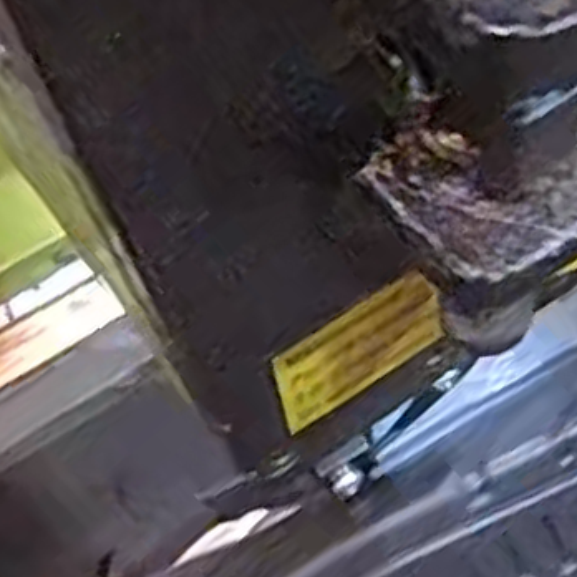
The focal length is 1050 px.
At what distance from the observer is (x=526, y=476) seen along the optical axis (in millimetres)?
213

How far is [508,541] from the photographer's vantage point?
21.6cm

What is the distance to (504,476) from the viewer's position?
210mm

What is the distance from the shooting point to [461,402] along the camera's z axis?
9.47 inches

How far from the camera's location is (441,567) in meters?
0.215
